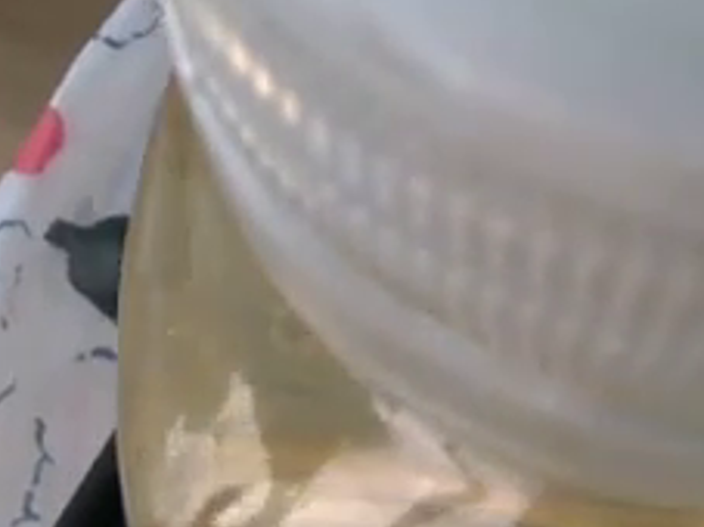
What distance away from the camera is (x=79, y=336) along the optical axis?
1.308ft

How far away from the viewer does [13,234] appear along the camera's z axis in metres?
0.355

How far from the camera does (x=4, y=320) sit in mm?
362

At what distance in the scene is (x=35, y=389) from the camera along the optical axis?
0.386 meters
